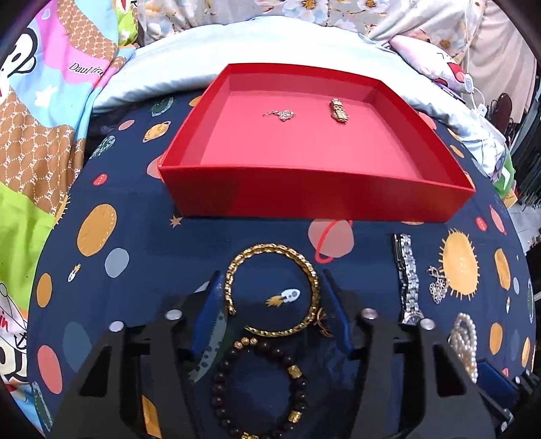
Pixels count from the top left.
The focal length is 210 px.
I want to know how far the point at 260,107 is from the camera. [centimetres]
around 24 centimetres

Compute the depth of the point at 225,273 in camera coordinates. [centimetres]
around 13 centimetres

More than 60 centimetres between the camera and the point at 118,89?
no

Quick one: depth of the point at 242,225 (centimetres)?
around 15 centimetres

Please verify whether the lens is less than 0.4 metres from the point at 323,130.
yes

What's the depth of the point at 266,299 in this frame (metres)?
around 0.12 metres

